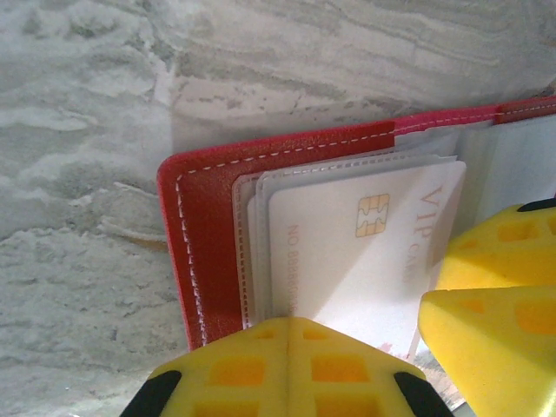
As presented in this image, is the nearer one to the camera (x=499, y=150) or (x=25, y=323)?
(x=25, y=323)

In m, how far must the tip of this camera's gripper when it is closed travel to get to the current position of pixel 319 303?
0.013

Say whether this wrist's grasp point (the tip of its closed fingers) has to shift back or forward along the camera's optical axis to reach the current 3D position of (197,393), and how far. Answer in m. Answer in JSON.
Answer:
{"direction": "back", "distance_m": 0.036}

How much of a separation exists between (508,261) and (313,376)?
0.068 meters

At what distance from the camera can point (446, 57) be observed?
94 mm

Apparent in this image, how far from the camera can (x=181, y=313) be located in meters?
0.086

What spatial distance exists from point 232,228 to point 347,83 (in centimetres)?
4.4

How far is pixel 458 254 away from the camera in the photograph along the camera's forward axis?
0.104m

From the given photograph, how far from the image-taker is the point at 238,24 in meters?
0.065

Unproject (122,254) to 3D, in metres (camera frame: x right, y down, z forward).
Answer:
(-0.034, 0.010, 0.072)

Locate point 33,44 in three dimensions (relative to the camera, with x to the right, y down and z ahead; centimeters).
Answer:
(-3.8, -2.5, 5.2)

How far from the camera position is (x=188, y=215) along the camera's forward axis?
0.073 metres

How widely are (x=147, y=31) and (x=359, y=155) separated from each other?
0.053 metres

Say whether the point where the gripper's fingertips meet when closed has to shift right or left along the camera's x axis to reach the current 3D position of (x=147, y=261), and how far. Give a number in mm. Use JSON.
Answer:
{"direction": "left", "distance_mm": 31}

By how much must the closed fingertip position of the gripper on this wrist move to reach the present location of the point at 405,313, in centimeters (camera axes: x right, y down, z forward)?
(4.0, 0.0, 2.0)

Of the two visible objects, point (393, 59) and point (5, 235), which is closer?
point (5, 235)

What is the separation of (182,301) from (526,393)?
7.6 cm

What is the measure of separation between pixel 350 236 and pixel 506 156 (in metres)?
0.067

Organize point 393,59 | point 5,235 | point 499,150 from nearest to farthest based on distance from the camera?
point 5,235
point 393,59
point 499,150

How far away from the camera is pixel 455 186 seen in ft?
0.314

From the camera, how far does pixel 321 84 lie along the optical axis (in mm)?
78

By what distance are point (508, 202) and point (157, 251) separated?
12.3 cm

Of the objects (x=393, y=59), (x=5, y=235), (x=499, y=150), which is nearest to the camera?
(x=5, y=235)

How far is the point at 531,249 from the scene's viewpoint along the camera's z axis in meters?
0.093

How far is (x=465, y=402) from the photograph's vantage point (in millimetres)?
223

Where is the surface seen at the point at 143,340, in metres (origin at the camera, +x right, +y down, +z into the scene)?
(-0.034, 0.033, 0.084)

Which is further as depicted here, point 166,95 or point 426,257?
point 426,257
